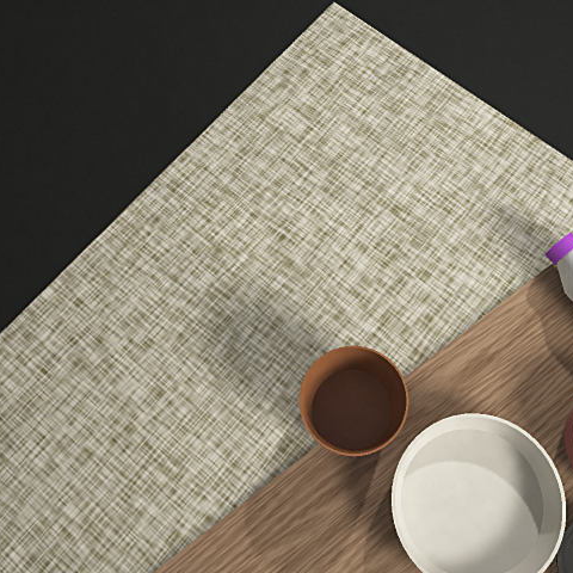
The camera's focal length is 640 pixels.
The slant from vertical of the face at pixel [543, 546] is 18°.
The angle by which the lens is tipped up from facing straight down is 18°.
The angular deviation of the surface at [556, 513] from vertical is 13°.
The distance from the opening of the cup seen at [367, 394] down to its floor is 0.057 m.
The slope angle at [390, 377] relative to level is 83°.
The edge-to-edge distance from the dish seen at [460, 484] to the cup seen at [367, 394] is 0.015 m.
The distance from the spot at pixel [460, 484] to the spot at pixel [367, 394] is 0.106 m.
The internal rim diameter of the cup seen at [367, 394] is 0.082 m.
